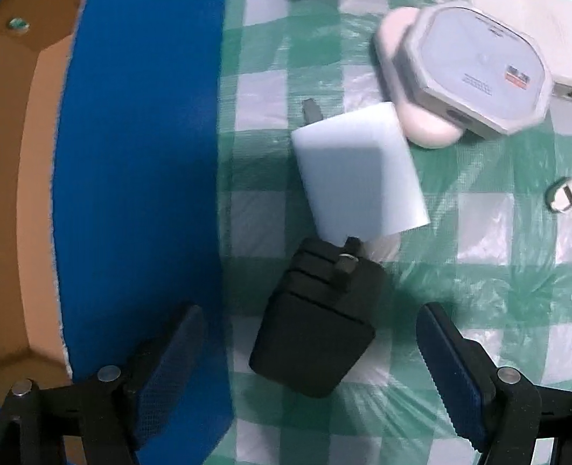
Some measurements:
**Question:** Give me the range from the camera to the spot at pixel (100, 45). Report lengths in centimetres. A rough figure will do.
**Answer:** Approximately 8 centimetres

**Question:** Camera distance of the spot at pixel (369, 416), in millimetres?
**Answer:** Approximately 163 millimetres

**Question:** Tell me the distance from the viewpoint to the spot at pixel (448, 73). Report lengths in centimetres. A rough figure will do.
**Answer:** Approximately 11 centimetres

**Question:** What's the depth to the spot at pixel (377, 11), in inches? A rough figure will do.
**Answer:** Approximately 6 inches

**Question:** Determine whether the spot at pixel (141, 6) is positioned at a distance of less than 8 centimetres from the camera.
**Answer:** No

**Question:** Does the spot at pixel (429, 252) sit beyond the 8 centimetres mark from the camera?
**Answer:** Yes

